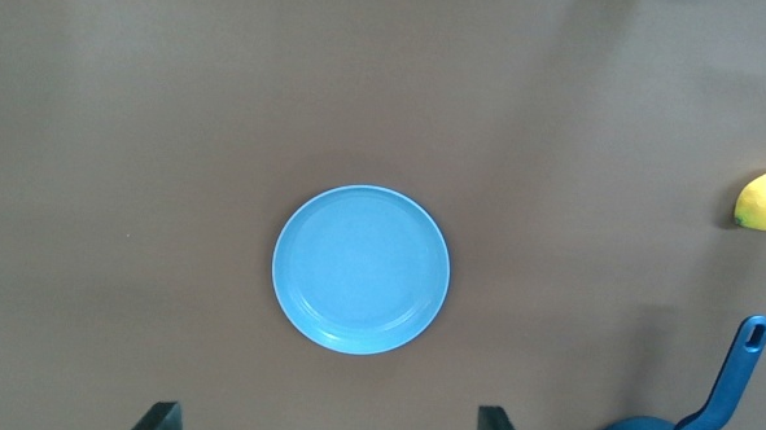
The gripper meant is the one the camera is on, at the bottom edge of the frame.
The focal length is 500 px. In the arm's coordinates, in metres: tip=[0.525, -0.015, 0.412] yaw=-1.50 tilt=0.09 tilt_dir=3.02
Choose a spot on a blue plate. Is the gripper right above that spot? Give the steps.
Blue plate: at (360, 271)
Spot straight below the gripper: (360, 215)
Offset right in the picture ≈ 0.000 m
Offset up in the picture ≈ -0.066 m
Picture right, in the arm's axes = (cos(yaw), sin(yaw)) = (cos(-1.50), sin(-1.50)) = (0.071, -0.997)
Picture up, in the arm's axes = (-sin(yaw), cos(yaw)) = (0.997, 0.071)
Move = offset right × picture right + offset up × picture up = 0.000 × (0.071, -0.997) + (-0.066) × (0.997, 0.071) = (-0.066, -0.005) m
Goal = tip + move = (0.525, -0.015) + (-0.066, -0.005) = (0.459, -0.020) m
Length of the move = √((-0.066)² + (-0.005)²) = 0.066 m
Lined up (within 0.02 m)? 0.066 ≥ 0.02, so no
